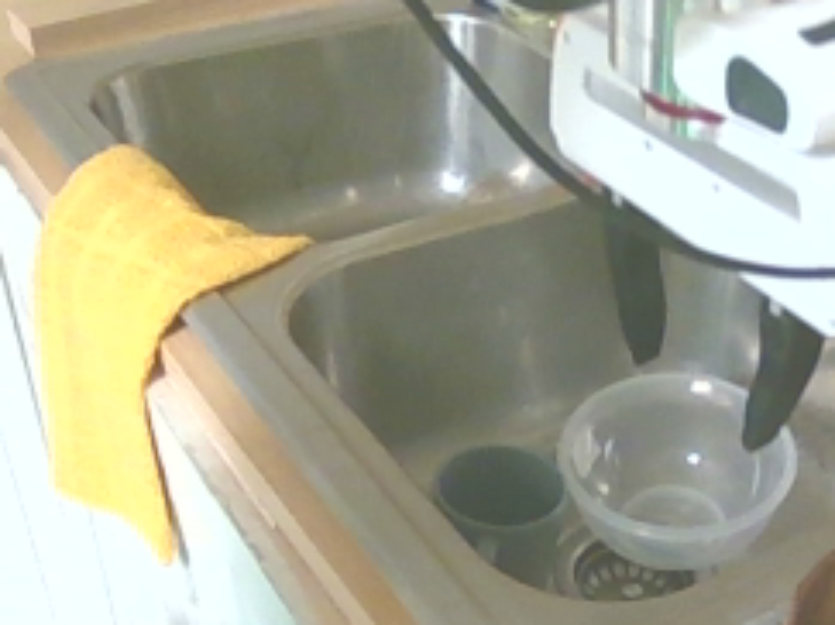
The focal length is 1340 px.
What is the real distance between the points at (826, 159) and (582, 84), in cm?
15.8
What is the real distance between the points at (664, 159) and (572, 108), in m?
0.068
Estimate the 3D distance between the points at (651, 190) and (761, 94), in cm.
11.4
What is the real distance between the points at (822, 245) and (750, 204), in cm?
4.2
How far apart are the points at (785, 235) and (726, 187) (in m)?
0.035
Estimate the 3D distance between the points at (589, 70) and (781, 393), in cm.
16.4
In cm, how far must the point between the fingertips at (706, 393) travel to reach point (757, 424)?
5.3
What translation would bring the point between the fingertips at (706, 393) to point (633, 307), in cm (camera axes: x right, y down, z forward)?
-3.4, -4.1, 0.4
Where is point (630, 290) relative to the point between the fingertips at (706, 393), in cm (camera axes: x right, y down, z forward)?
-3.6, -4.9, 0.1
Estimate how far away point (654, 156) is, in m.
0.565
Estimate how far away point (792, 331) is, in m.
0.549
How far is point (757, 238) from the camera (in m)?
0.525
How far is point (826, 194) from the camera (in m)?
0.470
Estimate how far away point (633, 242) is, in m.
0.619
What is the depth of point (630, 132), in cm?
57.3
